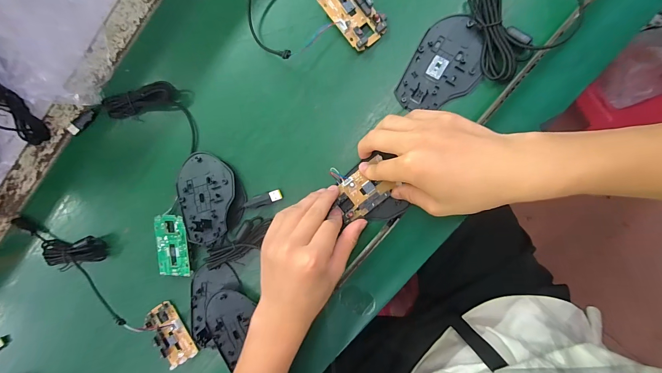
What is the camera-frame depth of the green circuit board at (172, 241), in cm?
37.7
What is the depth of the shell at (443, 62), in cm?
33.0
